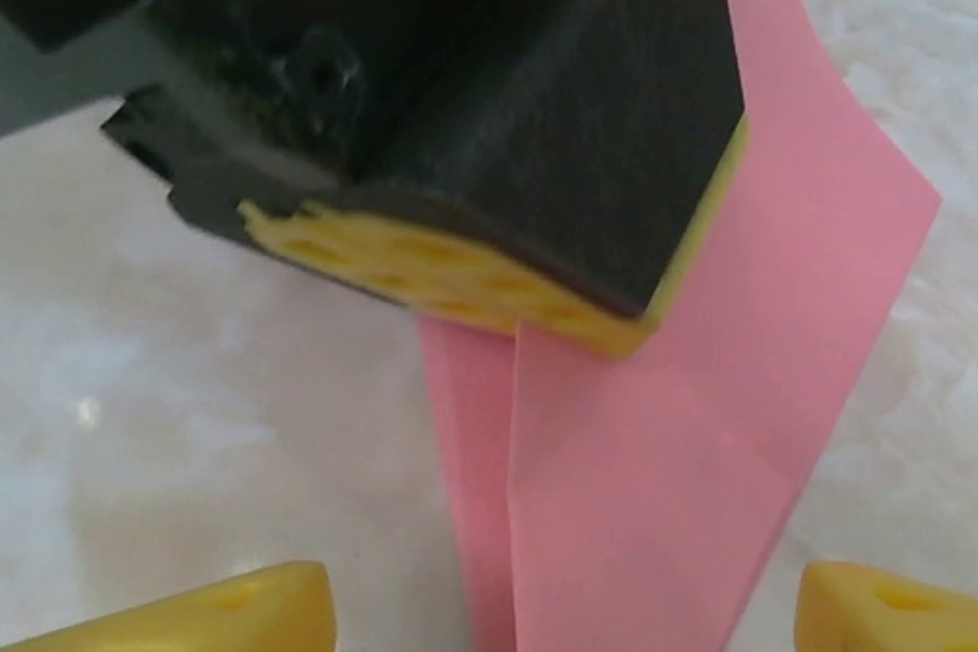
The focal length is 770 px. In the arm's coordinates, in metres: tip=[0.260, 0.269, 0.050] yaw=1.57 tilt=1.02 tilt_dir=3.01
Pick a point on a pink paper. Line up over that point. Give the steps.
Pink paper: pixel (664, 480)
Going straight down, the gripper lands at: (517, 649)
Offset right in the picture ≈ 0.028 m
Offset up in the picture ≈ 0.031 m
Picture right, in the arm's axes = (cos(yaw), sin(yaw)) = (cos(1.57), sin(1.57)) = (0.001, 1.000)
Picture up, in the arm's axes = (-sin(yaw), cos(yaw)) = (-1.000, 0.001)
Move = offset right × picture right + offset up × picture up = 0.028 × (0.001, 1.000) + 0.031 × (-1.000, 0.001) = (-0.031, 0.028) m
Goal = tip + move = (0.260, 0.269) + (-0.031, 0.028) = (0.229, 0.297) m
Distance to move = √((-0.031)² + 0.028²) = 0.042 m
Lined up already (within 0.02 m)? 0.042 ≥ 0.02, so no
